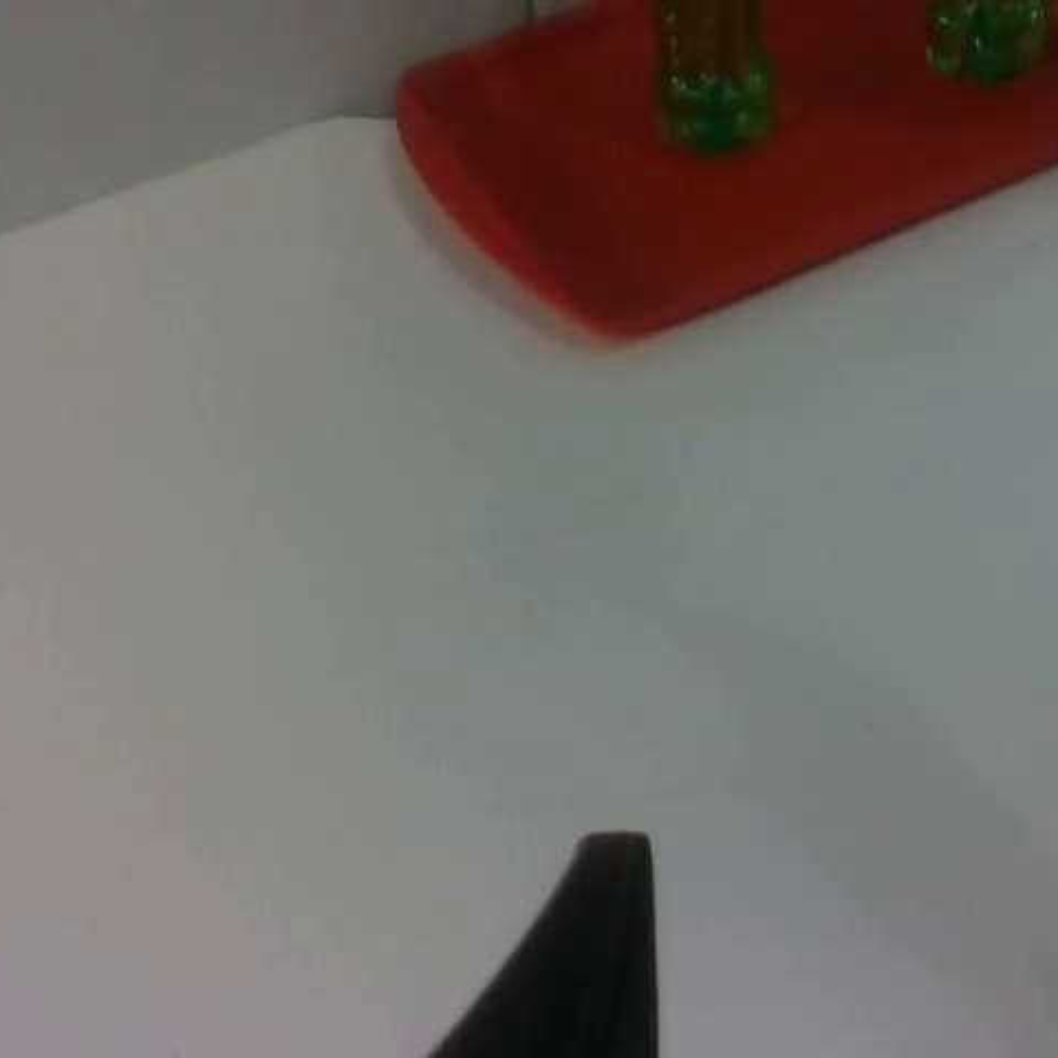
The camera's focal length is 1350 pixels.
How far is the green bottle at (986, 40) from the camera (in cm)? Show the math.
True size: about 6.0 cm
Opposite edges: (931, 40), (1045, 40)
Apparent size = 1045 - 931 = 114 px
Depth = focal length * true size / apparent size = 1350 * 6.0 / 114 = 71.1 cm
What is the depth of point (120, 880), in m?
0.450
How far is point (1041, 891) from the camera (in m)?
0.426
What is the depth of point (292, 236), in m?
0.672
